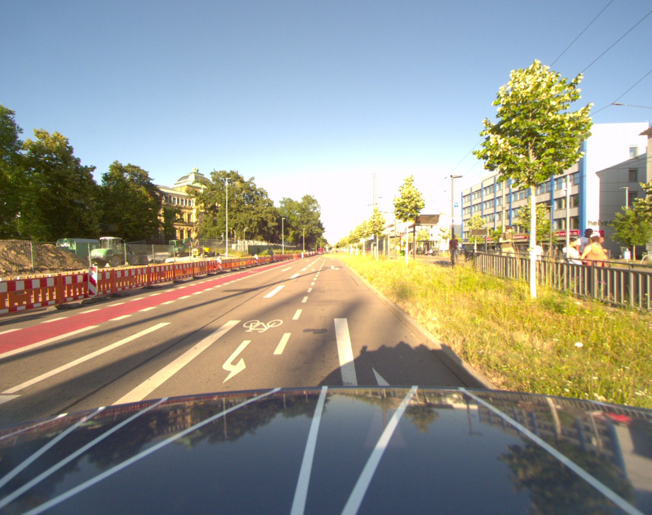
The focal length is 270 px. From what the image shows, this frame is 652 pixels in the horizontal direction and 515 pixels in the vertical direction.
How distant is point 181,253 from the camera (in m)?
41.1

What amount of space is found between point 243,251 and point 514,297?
46.2 m

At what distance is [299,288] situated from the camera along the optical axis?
1159 cm

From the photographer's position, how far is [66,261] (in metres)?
18.7

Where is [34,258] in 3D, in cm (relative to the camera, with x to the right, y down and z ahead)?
(-1849, 9, 1683)

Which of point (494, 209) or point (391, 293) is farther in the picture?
point (494, 209)

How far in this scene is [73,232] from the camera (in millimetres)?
36990

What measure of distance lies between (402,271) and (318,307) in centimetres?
864

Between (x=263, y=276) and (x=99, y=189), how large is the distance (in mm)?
39354

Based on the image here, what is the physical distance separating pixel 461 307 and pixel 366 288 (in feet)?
14.6

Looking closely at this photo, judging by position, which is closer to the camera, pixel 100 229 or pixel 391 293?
pixel 391 293

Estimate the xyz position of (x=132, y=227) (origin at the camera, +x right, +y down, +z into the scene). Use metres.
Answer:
(-31.11, -4.88, 42.63)

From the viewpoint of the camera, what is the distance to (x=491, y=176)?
579cm

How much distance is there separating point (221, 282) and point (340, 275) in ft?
23.0

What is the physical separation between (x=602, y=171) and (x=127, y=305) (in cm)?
5704

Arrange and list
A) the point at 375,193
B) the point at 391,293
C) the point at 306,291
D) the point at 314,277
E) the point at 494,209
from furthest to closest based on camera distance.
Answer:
1. the point at 494,209
2. the point at 375,193
3. the point at 314,277
4. the point at 306,291
5. the point at 391,293

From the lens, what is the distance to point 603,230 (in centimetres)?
3866

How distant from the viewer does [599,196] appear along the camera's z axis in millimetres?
38521

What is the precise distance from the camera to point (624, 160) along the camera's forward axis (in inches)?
1506

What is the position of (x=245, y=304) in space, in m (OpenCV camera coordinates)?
(-2.62, 1.53, 8.62)

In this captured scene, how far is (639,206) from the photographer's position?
16319mm

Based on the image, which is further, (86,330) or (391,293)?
(391,293)

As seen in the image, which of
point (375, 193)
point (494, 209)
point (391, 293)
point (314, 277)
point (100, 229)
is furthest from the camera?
point (494, 209)
